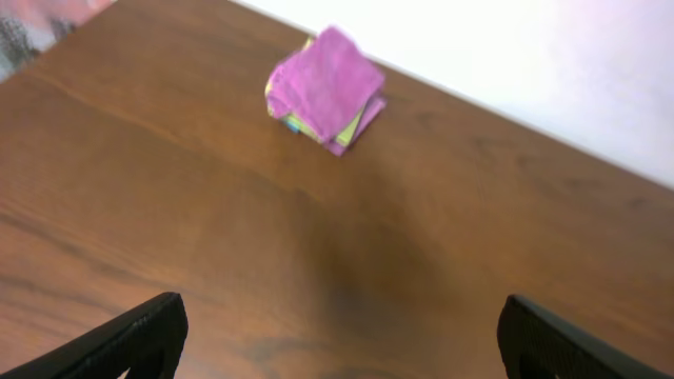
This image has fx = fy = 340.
Could you tell me how far apart the spot at x=650, y=182 and the spot at x=616, y=84 really are? No need to be exact. Tell me briefly.
Answer:
23 centimeters
Determine the distance from the spot at x=297, y=64 to the spot at x=631, y=268. No need to be exact. Tell me briefly.
Answer:
Just about 63 centimeters.
what depth is the spot at x=375, y=338 at
No need to be exact. Tell me briefly.
Answer:
Its depth is about 43 centimeters.
Quick check: how far is the spot at x=402, y=270 from the spot at x=375, y=338? No need to be exact. Tell me briefly.
Answer:
approx 10 centimeters
